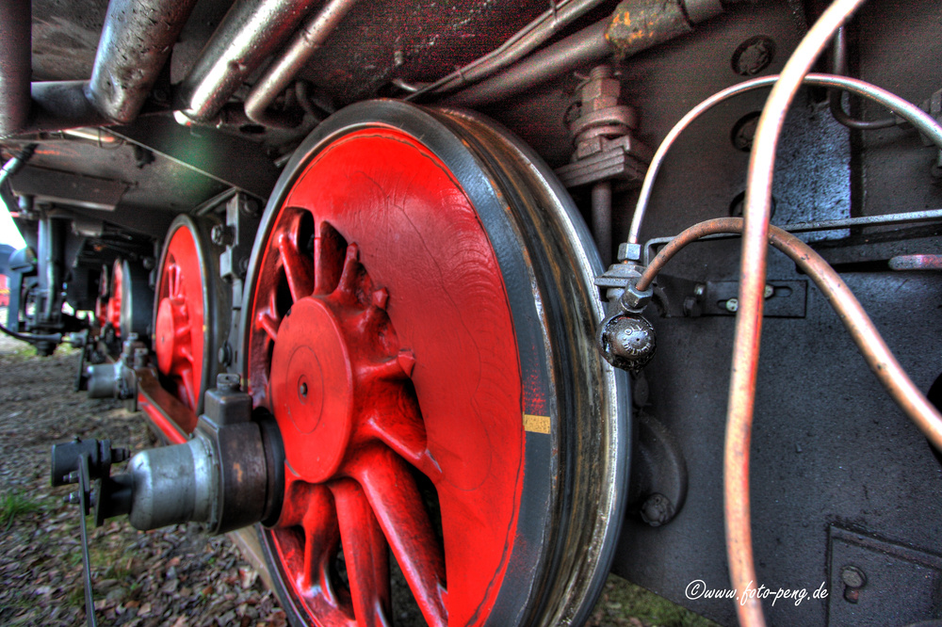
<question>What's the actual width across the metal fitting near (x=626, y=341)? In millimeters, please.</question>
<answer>100</answer>
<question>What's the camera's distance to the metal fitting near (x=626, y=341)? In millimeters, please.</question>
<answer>887</answer>
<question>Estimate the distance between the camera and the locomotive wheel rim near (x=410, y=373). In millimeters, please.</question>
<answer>1373</answer>
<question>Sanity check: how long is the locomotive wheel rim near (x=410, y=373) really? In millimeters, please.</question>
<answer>1257</answer>
